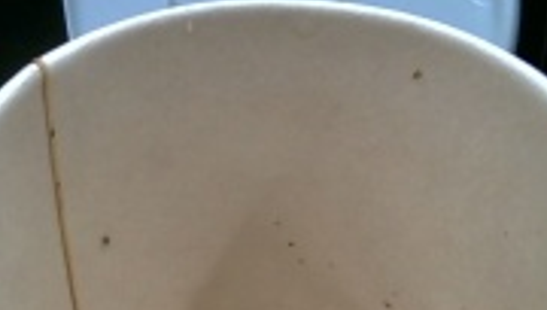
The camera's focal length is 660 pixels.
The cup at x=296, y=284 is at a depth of 12.2cm.
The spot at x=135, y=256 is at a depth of 10.3cm.
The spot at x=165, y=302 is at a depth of 11.7cm.
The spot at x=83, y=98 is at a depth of 8.4cm.
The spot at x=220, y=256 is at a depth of 11.7cm.
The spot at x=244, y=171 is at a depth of 10.4cm.
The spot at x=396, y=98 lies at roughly 9.3cm from the camera.
